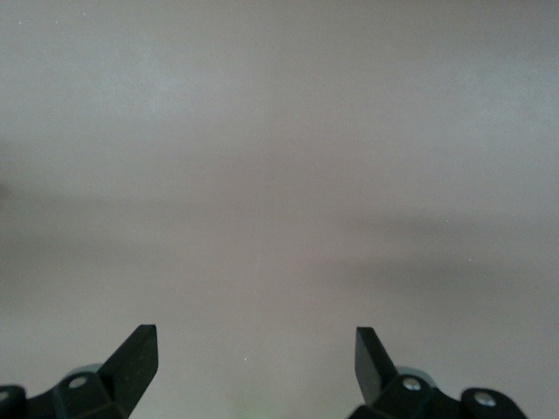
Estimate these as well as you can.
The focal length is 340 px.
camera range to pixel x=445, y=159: 52 cm
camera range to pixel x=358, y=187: 54 cm
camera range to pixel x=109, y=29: 50 cm
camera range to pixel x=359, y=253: 56 cm
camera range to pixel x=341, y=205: 54 cm
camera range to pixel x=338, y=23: 49 cm
